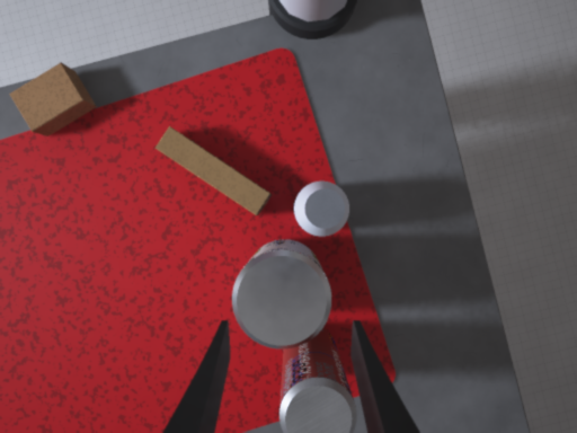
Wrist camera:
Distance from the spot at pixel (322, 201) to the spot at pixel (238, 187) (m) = 0.104
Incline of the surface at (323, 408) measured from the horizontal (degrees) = 0
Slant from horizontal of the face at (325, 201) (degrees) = 0
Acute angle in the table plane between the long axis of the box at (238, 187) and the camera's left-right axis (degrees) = 34
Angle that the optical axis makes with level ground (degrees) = 89
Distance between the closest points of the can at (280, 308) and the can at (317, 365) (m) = 0.015
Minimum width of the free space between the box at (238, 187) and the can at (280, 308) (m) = 0.029
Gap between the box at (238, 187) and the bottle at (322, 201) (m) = 0.024
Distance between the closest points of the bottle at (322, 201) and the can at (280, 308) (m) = 0.015
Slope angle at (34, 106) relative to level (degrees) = 0
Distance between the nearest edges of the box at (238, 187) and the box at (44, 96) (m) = 0.082
